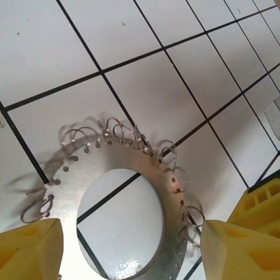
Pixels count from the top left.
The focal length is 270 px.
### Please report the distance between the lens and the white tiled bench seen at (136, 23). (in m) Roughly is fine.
0.31

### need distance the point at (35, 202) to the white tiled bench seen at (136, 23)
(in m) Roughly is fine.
0.22

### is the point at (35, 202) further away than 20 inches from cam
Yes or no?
No

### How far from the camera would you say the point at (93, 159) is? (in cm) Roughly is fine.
23

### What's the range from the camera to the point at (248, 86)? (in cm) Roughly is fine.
40

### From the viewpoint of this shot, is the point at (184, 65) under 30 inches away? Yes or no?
Yes

